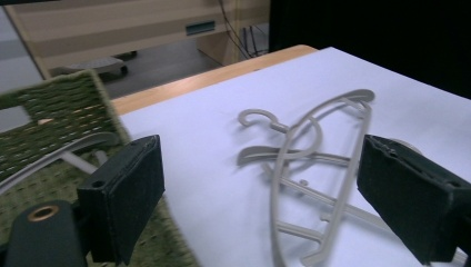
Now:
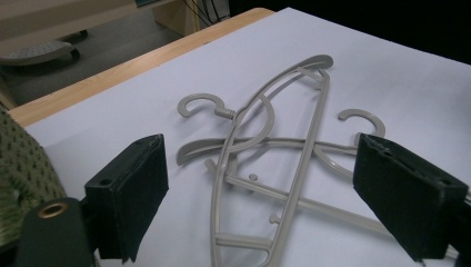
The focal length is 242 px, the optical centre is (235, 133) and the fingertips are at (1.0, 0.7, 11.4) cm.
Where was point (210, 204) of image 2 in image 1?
[269, 197]
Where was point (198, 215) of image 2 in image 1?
[254, 207]
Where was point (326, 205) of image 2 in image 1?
[371, 213]
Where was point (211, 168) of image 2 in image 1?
[267, 170]
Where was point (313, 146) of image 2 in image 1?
[357, 164]
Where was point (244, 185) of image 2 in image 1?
[297, 187]
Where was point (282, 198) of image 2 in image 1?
[330, 203]
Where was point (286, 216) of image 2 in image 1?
[335, 216]
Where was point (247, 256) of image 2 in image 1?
[299, 246]
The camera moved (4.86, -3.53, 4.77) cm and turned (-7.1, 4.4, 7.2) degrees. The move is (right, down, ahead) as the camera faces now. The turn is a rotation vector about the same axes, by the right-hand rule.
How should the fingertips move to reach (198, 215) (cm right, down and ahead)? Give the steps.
Same point in image 1: (254, 207)
Lens distortion: small
Without the rotation = (254, 207) rotated by (7.1, -4.4, -7.2) degrees = (242, 173)
Disparity in x = 242 - 198 = 44 px
Pixels from centre = 242 - 235 = 7 px
Depth = (focal length · move right - pixels from centre · move ahead) / disparity = (242 · 4.86 - 7 · 4.77) / 44 = (1176.12 - 33.39) / 44 = 1142.73 / 44 = 26.0 cm
Right of the camera = (x - centre x) · depth / focal length = (198 - 235) · 26.0 / 242 = -4.0 cm
Down from the camera = (y - centre y) · depth / focal length = (215 - 133) · 26.0 / 242 = 8.8 cm
Offset = (right, down, depth) - fingertips = (-4.0, 8.8, 26.0) - (1.0, 0.7, 11.4) = (-5.0, 8.1, 14.6) cm
Between the fingers? no
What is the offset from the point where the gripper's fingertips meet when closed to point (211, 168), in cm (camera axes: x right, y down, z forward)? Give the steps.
Same point in image 1: (267, 170)
Lens distortion: small
Without the rotation = (267, 170) rotated by (7.1, -4.4, -7.2) degrees = (250, 137)
Disparity in x = 250 - 211 = 39 px
Pixels from centre = 250 - 235 = 15 px
Depth = (focal length · move right - pixels from centre · move ahead) / disparity = (242 · 4.86 - 15 · 4.77) / 39 = (1176.12 - 71.55) / 39 = 1104.57 / 39 = 28.3 cm
Right of the camera = (x - centre x) · depth / focal length = (211 - 235) · 28.3 / 242 = -2.8 cm
Down from the camera = (y - centre y) · depth / focal length = (168 - 133) · 28.3 / 242 = 4.1 cm
Offset = (right, down, depth) - fingertips = (-2.8, 4.1, 28.3) - (1.0, 0.7, 11.4) = (-3.8, 3.4, 16.9) cm
Between the fingers? no
